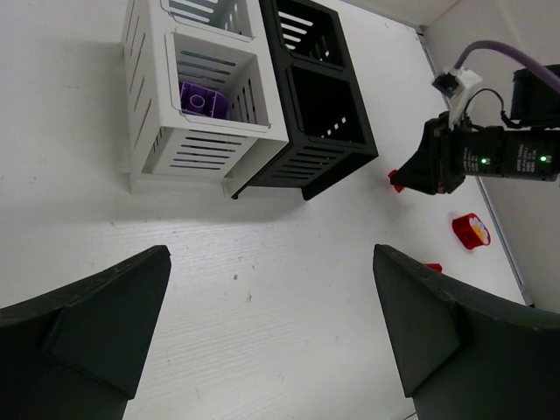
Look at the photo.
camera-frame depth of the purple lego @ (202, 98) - 31 cm
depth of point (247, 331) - 35 cm
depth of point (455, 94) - 41 cm
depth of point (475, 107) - 77 cm
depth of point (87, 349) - 9 cm
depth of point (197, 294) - 34 cm
